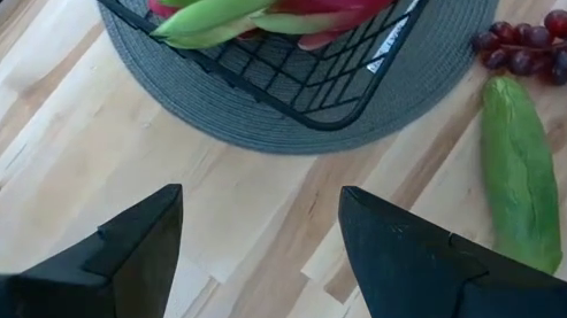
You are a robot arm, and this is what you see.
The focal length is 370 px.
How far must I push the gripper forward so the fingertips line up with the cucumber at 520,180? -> 15.5cm
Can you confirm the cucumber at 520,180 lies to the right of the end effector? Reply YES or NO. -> YES
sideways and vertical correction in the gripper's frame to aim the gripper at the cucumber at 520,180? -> right 20.5cm, down 6.9cm
